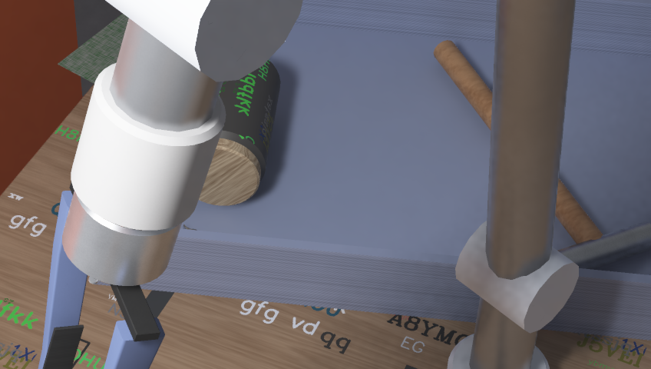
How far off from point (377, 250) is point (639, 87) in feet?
1.40

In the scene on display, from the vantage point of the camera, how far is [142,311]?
82.1cm

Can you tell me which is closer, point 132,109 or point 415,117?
point 132,109

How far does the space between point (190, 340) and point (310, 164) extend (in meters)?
0.25

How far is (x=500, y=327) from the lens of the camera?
4.290 feet

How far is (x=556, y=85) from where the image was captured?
109.8 centimetres

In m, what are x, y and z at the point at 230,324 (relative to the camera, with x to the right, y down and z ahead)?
(-0.085, 0.125, 1.448)

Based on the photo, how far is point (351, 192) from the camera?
5.138 feet

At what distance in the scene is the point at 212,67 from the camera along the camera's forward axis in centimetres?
71.9

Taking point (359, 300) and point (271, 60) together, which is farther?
point (271, 60)

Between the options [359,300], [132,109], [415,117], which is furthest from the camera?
[415,117]

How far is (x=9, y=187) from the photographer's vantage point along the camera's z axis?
1.56 meters

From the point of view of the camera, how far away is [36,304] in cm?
145.6

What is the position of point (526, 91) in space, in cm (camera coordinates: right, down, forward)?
(13.6, -6.3, 109.7)

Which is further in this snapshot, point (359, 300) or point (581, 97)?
point (581, 97)

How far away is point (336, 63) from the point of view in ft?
5.58

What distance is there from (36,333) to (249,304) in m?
0.19

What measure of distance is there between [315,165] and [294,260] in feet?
0.61

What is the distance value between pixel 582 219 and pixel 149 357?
0.77 m

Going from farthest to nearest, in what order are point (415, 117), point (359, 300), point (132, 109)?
point (415, 117) > point (359, 300) > point (132, 109)

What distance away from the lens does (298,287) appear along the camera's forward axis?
4.759 ft

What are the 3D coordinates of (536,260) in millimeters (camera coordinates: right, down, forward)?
(162, 58, 1245)

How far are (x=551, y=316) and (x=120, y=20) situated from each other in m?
0.66
